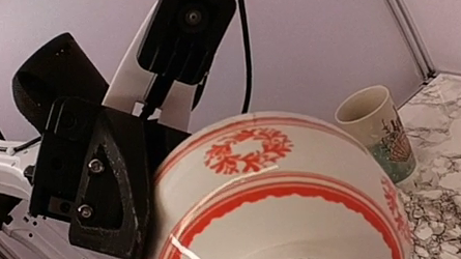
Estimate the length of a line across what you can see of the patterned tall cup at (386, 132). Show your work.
True size ≈ 15.2 cm
Endpoints: (351, 95), (416, 162)
Size in the image = √((416 − 351)² + (162 − 95)²) = 93 px
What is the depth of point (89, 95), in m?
0.216
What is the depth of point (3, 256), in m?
0.583
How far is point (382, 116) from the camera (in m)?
0.495
